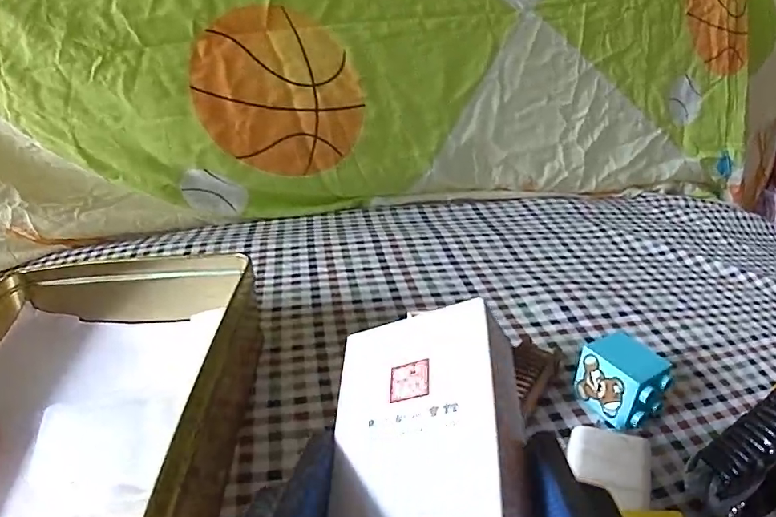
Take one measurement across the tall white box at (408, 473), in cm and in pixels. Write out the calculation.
Real size ≈ 4.3 cm
Edges: (332, 481), (524, 462)
Size in pixels = √((524 − 332)² + (481 − 462)²) = 193 px
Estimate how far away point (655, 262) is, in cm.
41.4
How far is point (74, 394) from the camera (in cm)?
22.0
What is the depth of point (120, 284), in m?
0.27
